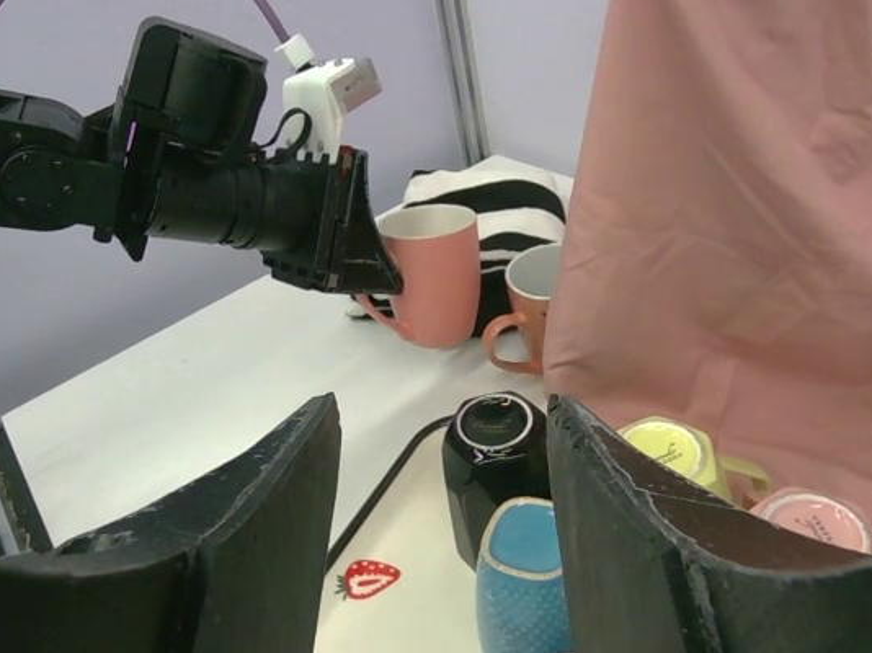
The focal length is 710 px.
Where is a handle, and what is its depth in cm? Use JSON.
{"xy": [507, 322], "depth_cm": 56.1}
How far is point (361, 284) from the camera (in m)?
0.52
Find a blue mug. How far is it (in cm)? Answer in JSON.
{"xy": [521, 603], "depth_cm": 35.5}
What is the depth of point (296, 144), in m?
0.46
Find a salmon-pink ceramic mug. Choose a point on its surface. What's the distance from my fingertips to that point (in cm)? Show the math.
Where the fingertips would meet: pixel (441, 408), depth ≈ 15.0 cm
Salmon-pink ceramic mug: pixel (444, 273), depth ≈ 54.3 cm
Forward = object depth − fingertip depth = 54.3 − 15.0 = 39.3 cm
Right of the fingertips ≈ -0.1 cm
Down from the fingertips ≈ -5.9 cm
Straight-line distance = √(forward² + right² + down²) = √(39.3² + (-0.1)² + (-5.9)²) = 39.7 cm
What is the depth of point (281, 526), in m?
0.10
